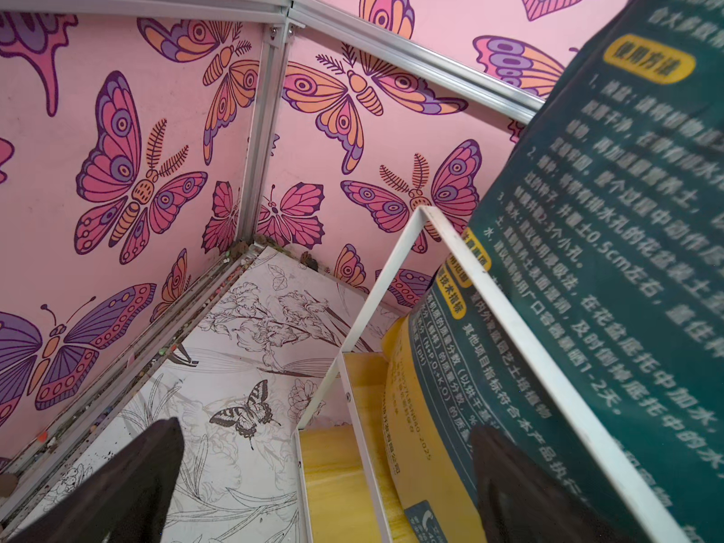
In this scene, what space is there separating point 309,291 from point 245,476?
1.041ft

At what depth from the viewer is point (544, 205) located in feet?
0.455

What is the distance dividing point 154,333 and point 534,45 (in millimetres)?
658

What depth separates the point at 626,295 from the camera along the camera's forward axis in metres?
0.111

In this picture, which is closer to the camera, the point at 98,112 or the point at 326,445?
the point at 98,112

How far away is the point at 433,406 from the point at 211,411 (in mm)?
334

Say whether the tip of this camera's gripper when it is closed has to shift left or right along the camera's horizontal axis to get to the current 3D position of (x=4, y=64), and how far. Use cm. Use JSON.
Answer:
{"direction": "left", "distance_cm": 21.9}

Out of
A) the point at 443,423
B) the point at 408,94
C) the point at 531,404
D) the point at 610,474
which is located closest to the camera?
the point at 610,474

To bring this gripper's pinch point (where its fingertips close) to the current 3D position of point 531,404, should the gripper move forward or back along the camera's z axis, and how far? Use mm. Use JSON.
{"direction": "forward", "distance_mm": 36}

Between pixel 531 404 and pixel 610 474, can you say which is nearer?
pixel 610 474

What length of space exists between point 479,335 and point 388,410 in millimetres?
93

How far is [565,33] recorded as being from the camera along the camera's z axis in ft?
1.278

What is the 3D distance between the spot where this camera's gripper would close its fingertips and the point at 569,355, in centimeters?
9.3

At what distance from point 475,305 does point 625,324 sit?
0.190 feet

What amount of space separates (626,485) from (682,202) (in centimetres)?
8.0

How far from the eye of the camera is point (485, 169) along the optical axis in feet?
1.576

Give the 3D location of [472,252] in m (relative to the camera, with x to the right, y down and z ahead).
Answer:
(0.056, -0.009, 0.168)

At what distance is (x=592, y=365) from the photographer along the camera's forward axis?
116mm

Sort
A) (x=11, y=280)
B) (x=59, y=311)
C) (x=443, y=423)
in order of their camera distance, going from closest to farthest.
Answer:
(x=443, y=423) → (x=11, y=280) → (x=59, y=311)

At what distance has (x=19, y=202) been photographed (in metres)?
0.207

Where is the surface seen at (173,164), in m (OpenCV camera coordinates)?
(-0.241, -0.128, 0.361)

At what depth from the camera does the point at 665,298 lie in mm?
104

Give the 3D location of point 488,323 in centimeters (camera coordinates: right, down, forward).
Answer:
(5.8, 2.3, 15.3)

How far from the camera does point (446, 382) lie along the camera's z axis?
0.542 ft

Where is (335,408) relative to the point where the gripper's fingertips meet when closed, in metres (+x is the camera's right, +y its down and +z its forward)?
(-0.032, 0.142, 0.360)

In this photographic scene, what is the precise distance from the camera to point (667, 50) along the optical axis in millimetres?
115

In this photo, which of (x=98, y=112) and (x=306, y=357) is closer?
(x=98, y=112)
